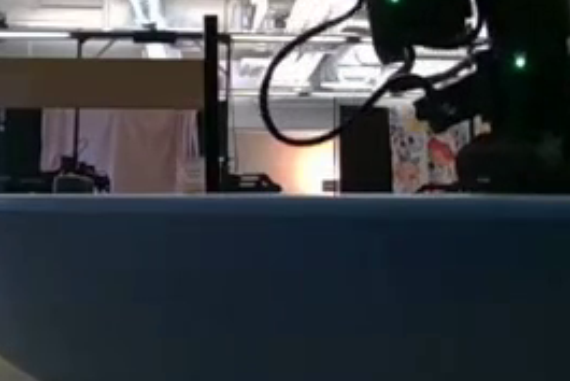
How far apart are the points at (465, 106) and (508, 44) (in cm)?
5.7
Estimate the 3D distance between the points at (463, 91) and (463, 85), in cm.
0.7
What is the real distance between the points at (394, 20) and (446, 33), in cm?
3.6
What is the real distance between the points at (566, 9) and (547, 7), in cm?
1.5
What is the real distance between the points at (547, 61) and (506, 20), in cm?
3.7
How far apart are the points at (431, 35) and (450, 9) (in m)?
0.022
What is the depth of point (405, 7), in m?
0.469
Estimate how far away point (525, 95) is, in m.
0.468
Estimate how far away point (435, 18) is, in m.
0.467
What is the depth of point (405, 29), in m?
0.475
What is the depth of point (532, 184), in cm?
41.8
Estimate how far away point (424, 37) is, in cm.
47.9
